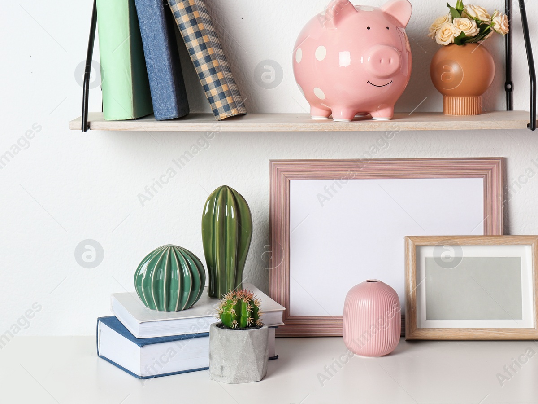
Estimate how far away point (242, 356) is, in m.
2.119
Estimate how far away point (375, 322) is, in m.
2.200
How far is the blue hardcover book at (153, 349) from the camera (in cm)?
215.0
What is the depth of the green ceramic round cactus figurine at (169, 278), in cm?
216.9
